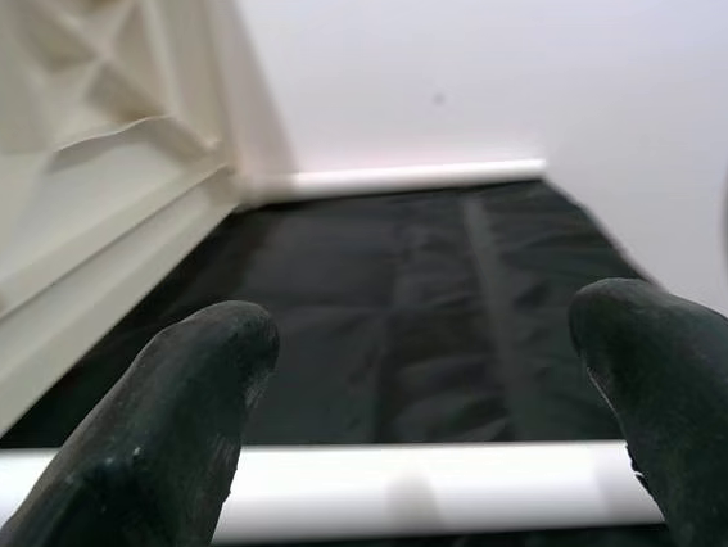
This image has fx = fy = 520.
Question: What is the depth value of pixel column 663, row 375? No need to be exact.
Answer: ~7cm.

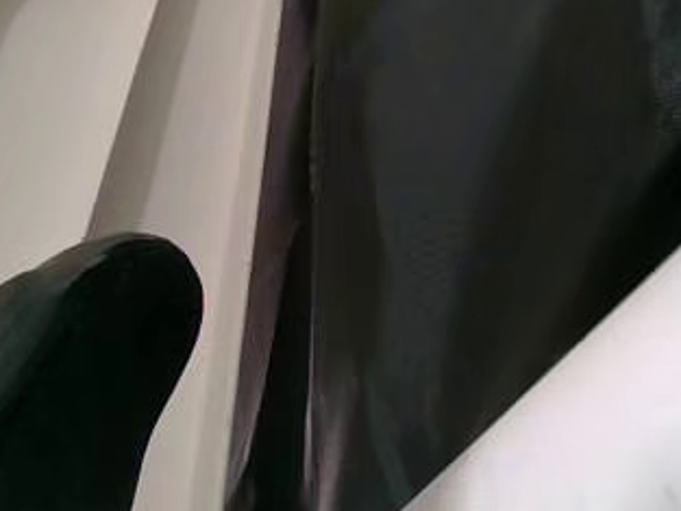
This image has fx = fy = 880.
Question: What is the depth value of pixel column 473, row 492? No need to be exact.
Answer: ~8cm.

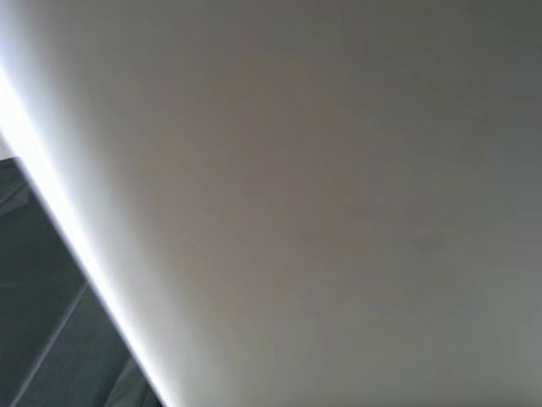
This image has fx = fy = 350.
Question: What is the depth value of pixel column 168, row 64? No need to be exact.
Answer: ~10cm.

